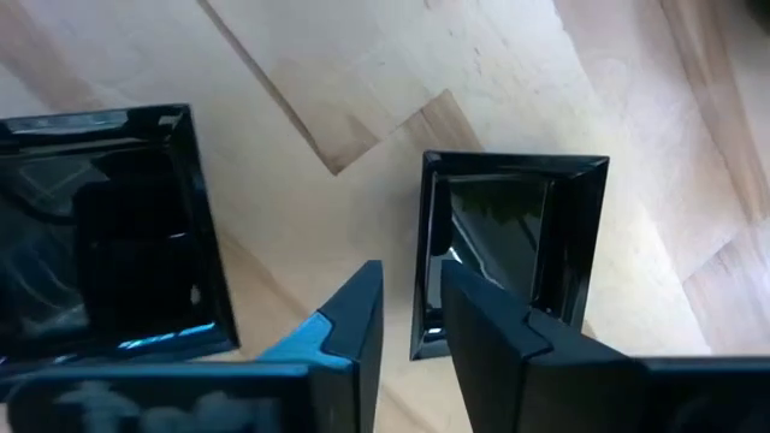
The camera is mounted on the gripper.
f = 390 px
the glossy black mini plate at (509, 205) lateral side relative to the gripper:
right
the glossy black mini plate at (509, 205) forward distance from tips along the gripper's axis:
23 mm
